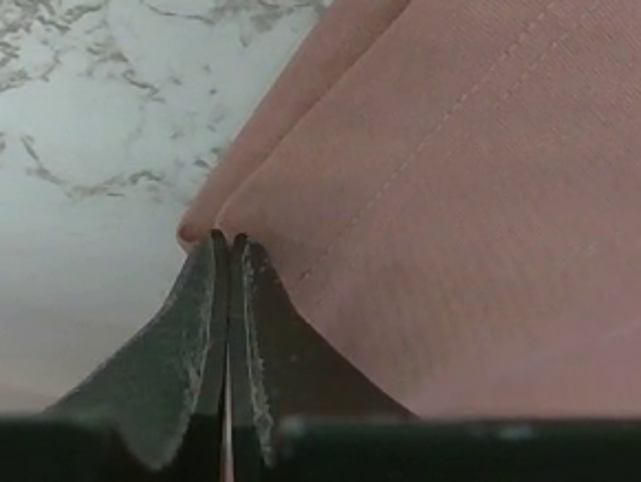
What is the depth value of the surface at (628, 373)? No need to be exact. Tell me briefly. In camera coordinates, the surface at (628, 373) has a depth of 19 centimetres.
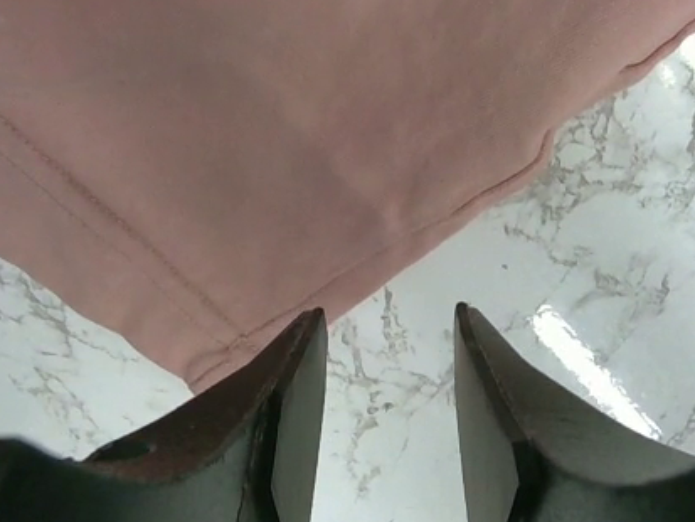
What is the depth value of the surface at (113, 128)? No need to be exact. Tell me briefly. In camera coordinates, the surface at (113, 128) has a depth of 16 centimetres.
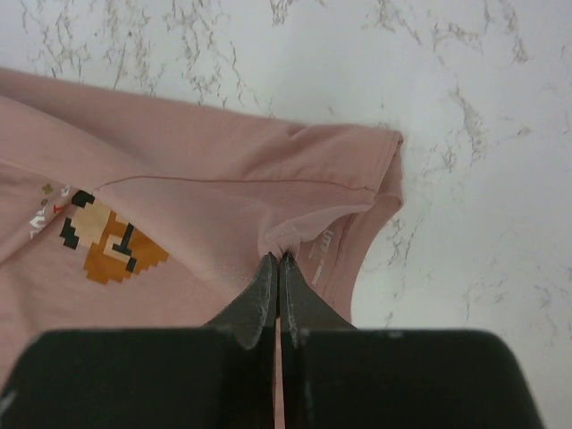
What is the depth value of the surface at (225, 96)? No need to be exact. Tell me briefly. In camera coordinates, the surface at (225, 96) has a depth of 35 centimetres.
